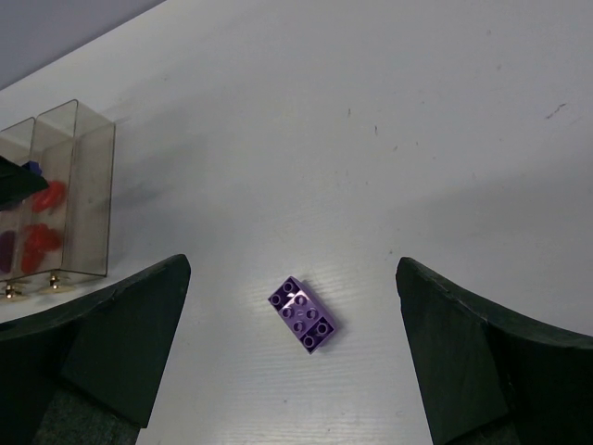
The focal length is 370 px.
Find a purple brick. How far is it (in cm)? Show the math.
Pixel: (295, 303)
Edges: (281, 285), (325, 341)
Span in pixels = sqrt((325 - 281)^2 + (341 - 285)^2) = 71 px
Actual span ≈ 6.3 cm
Distance = focal length * actual span / span in pixels = 370 * 6.3 / 71 = 32.8 cm
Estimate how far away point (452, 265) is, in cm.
30.6
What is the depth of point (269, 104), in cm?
42.2
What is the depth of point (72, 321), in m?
0.08
